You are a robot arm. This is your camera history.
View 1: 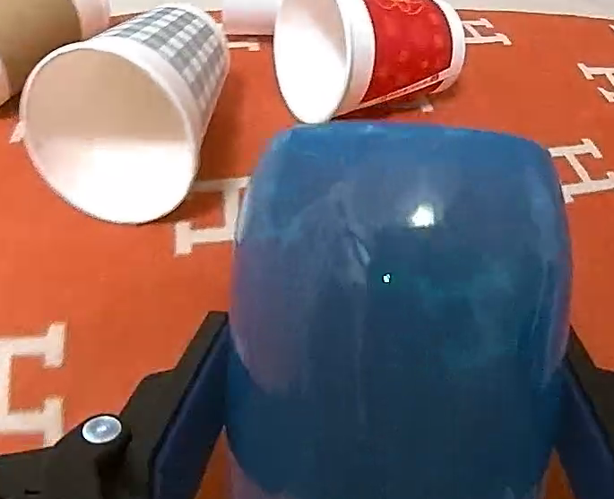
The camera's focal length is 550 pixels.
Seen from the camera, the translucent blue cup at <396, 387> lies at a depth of 8.1 cm.
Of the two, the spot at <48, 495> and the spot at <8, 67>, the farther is the spot at <8, 67>.
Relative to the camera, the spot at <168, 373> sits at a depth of 9.8 cm.
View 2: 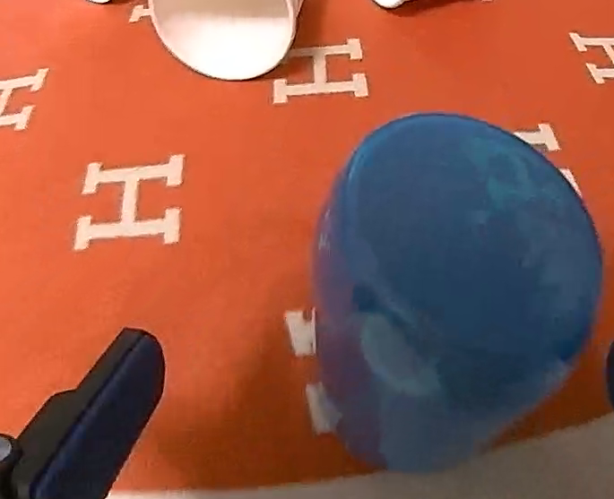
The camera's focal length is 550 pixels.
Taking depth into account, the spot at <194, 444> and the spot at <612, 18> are 34.4 cm apart.
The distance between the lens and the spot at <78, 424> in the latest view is 8.9 cm.
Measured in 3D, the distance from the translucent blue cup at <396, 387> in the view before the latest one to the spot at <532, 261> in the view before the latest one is 2.8 cm.
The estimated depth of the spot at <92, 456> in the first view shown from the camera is 7.5 cm.
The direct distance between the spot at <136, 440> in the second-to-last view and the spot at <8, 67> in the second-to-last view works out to 22.9 cm.
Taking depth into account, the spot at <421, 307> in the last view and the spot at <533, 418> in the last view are 11.5 cm apart.
